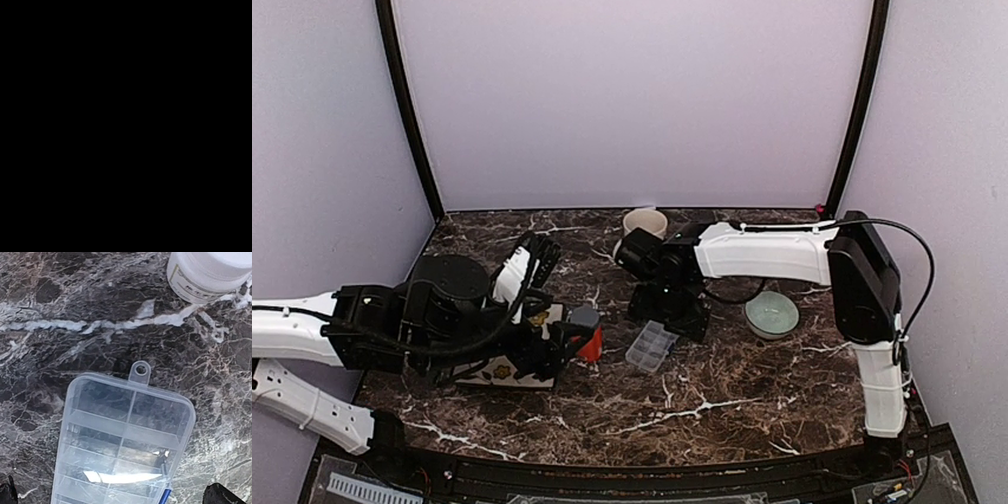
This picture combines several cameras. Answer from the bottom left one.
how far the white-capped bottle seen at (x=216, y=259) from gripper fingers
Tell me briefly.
10.4 centimetres from the fingertips.
